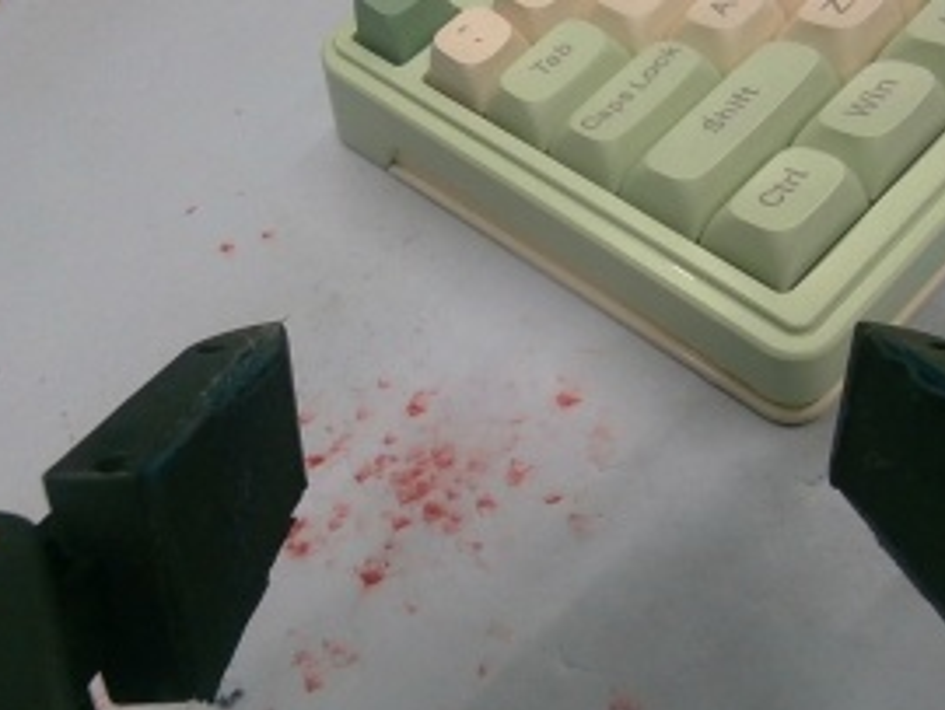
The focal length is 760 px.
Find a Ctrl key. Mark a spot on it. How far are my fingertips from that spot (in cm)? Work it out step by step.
Where the fingertips would meet: at (562, 387), depth ~ 10.8 cm
Ctrl key: at (799, 204), depth ~ 12.1 cm
Ahead = object depth - fingertip depth = 12.1 - 10.8 = 1.3 cm
Right of the fingertips ~ 3.8 cm
Down from the fingertips ~ -3.0 cm
Distance = sqrt(ahead**2 + right**2 + down**2) = sqrt(1.3**2 + 3.8**2 + (-3.0)**2) = 5.0 cm
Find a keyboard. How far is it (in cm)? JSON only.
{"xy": [747, 162], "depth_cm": 13.0}
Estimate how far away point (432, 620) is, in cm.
13.5
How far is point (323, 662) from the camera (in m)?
0.14
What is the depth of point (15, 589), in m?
0.06
